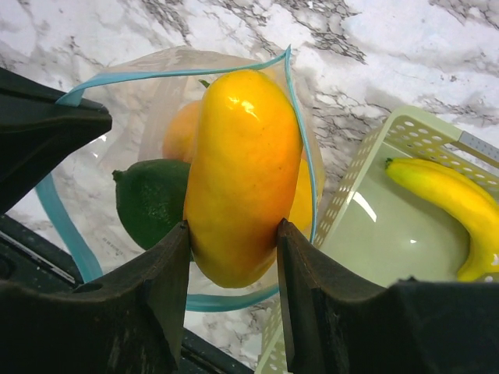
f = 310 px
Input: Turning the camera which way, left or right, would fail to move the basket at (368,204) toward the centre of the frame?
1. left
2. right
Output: 1
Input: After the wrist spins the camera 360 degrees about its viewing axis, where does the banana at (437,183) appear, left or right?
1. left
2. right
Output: 2
